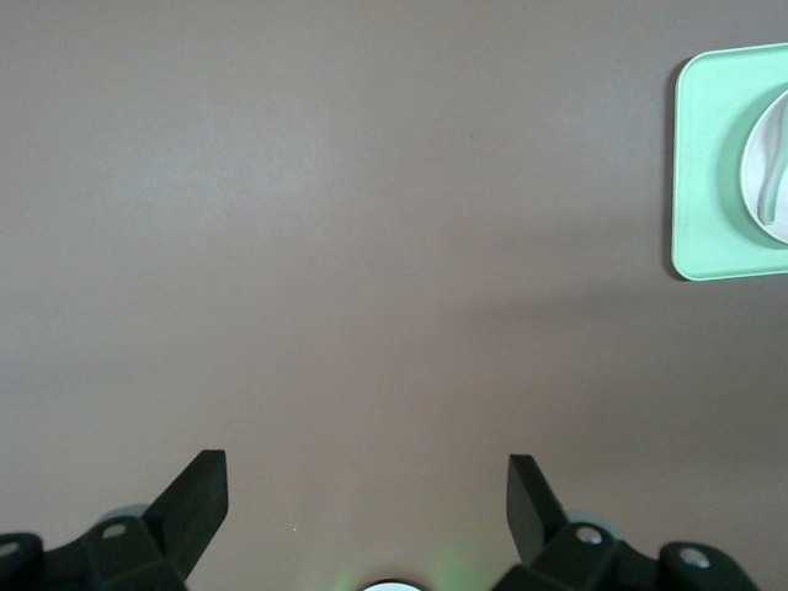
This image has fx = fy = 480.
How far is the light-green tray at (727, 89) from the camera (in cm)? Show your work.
Physical size ~ 26.8 cm
Edges: (730, 49), (730, 277)
Apparent size = 277 - 49 = 228 px
Depth = focal length * physical size / apparent size = 480 * 26.8 / 228 = 56.4 cm
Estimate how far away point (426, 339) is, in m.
0.626
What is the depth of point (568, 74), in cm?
55.7
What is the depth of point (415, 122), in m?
0.571
